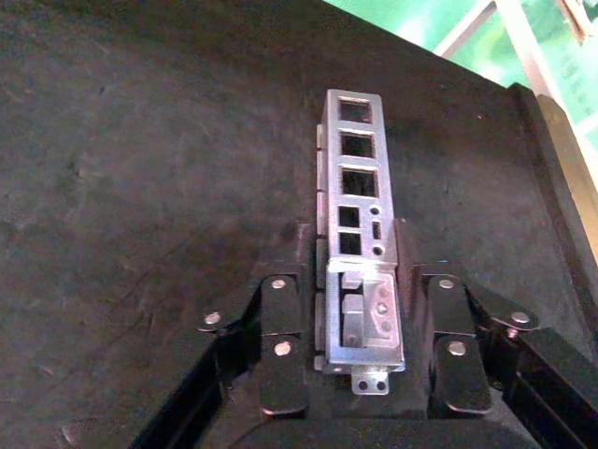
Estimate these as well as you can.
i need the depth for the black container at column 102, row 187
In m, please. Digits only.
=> 0.162
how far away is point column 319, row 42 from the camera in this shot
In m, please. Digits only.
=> 0.253
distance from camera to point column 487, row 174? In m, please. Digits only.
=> 0.292
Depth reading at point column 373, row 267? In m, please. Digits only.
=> 0.149
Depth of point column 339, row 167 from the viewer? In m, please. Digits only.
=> 0.173
